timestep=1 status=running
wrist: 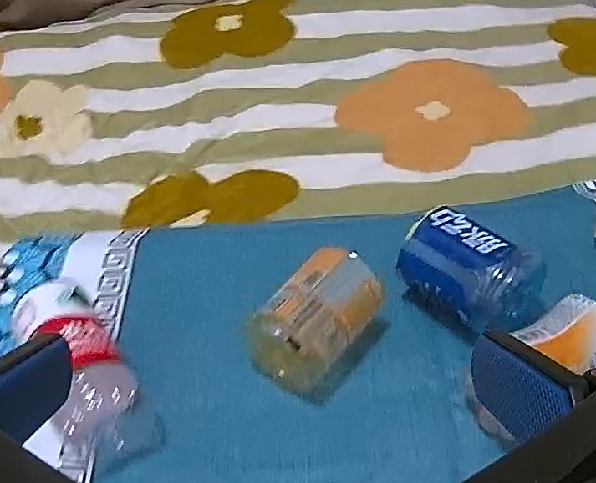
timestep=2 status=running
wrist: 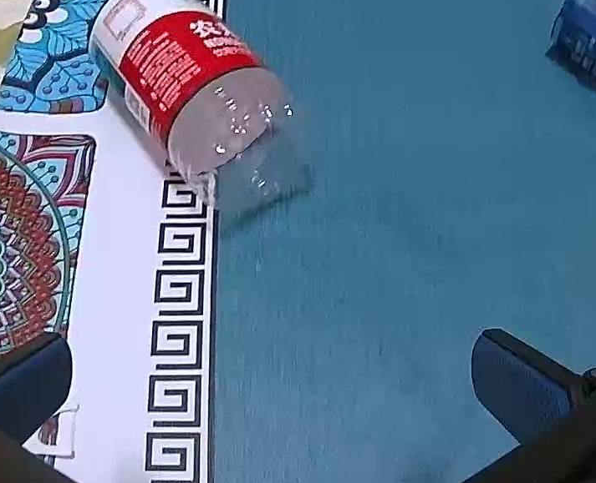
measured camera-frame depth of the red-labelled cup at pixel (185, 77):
262 millimeters
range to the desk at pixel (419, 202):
309 millimeters
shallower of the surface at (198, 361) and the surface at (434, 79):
the surface at (198, 361)
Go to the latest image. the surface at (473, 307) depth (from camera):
282 millimeters
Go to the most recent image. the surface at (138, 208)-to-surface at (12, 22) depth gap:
326 millimeters
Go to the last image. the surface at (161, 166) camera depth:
306 millimeters
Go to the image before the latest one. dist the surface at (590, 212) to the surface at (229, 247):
304 millimeters
